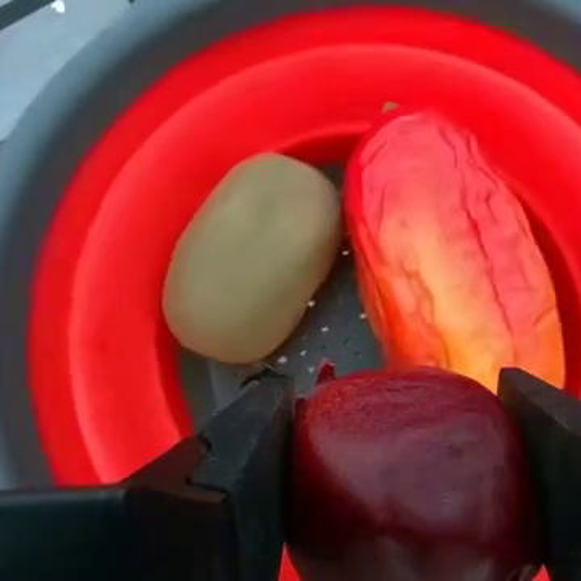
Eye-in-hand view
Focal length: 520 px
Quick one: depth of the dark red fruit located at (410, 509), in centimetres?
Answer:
Approx. 7.4cm
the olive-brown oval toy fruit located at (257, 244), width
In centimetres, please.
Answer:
Approx. 4.3cm
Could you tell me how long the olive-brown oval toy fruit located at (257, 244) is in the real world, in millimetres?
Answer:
Approx. 67mm
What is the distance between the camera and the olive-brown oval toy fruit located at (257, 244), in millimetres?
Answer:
Approx. 156mm
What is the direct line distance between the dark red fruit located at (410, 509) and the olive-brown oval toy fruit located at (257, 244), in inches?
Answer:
Approx. 4.0in
